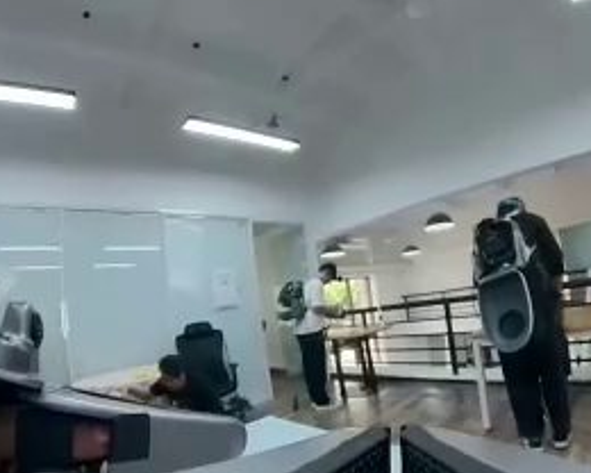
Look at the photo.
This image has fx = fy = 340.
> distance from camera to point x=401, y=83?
Estimated at 373.6 cm.
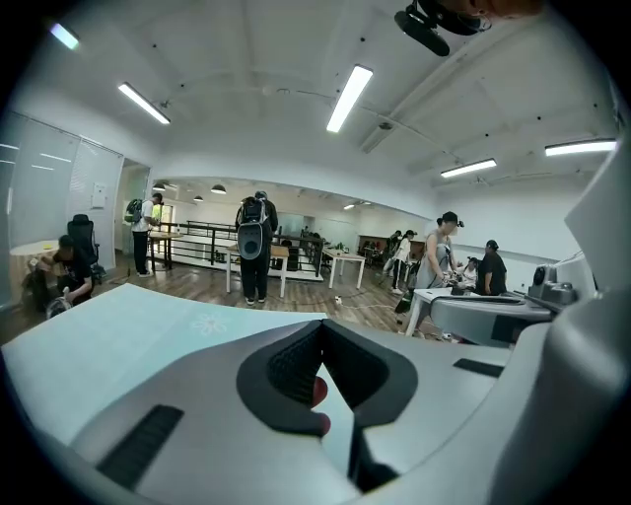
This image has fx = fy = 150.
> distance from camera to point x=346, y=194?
Estimated at 325.3 cm.
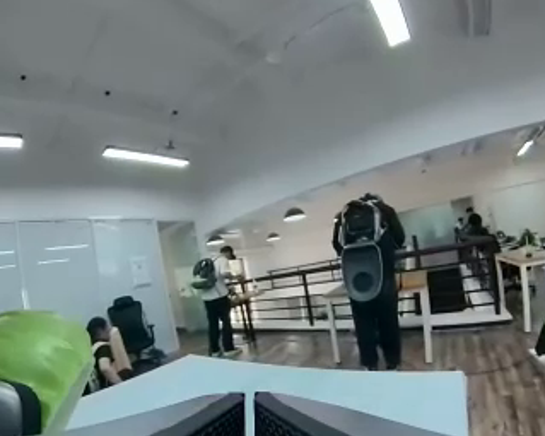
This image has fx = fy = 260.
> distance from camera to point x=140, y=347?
Estimated at 293.8 cm.
